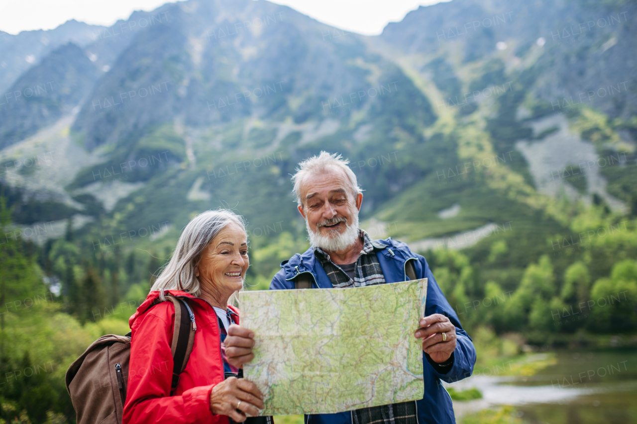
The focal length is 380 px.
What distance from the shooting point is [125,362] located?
104 inches

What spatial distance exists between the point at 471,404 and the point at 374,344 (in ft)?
119

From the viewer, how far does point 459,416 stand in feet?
86.1

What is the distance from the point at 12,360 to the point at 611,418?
40.7 meters

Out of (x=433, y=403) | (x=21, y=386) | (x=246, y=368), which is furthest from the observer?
(x=21, y=386)

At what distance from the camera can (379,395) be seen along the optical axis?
2490 millimetres

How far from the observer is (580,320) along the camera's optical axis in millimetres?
75125

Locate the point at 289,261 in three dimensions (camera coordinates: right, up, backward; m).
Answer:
(-0.25, -0.44, -3.40)

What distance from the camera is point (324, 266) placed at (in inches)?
136

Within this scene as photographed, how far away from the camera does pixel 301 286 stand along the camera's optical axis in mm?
3127

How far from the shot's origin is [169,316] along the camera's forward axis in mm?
2736

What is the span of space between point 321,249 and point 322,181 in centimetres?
64

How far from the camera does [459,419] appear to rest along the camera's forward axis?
24828 millimetres

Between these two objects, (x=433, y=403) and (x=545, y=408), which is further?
(x=545, y=408)

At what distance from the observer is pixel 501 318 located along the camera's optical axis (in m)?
79.1

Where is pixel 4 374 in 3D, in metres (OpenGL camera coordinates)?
(-13.92, -7.19, -17.02)

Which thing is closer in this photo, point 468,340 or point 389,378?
point 389,378

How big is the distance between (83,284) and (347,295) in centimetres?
5900

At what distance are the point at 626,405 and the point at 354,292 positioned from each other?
44.2 m

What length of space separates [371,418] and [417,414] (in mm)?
358

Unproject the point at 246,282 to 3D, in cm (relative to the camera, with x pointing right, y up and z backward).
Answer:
(-86, -84, -457)

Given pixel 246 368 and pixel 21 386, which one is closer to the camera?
pixel 246 368

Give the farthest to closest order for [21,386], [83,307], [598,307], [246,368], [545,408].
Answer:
[598,307] → [83,307] → [545,408] → [21,386] → [246,368]
